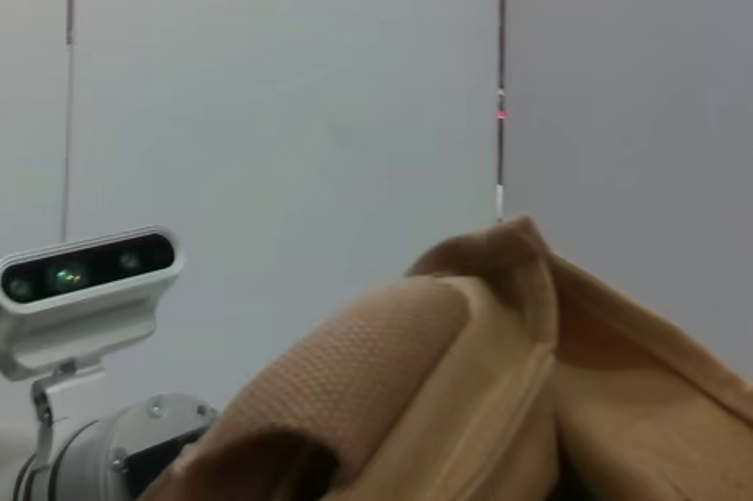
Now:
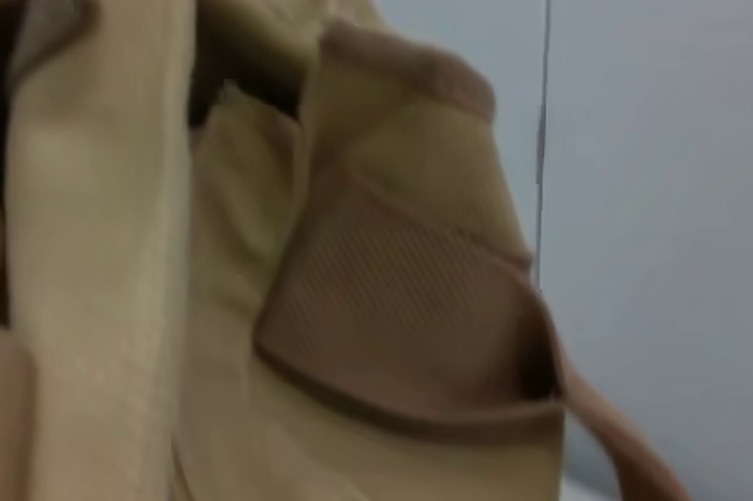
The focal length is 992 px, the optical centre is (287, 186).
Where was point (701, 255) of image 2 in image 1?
out of view
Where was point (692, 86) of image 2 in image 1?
out of view
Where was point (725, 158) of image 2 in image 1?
out of view
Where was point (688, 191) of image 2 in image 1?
out of view
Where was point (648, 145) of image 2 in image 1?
out of view
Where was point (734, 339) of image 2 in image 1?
out of view
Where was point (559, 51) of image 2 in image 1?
out of view
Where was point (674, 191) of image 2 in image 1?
out of view
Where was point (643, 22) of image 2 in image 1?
out of view
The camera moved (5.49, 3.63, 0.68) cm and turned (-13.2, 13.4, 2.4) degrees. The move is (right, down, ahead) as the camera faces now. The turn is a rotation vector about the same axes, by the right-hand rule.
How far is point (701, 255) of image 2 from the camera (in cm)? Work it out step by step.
Match in image 1: out of view, so can't triangulate
Estimated depth ≈ 58.7 cm
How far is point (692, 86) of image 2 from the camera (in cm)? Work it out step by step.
Match in image 1: out of view, so can't triangulate
Estimated depth ≈ 57.6 cm
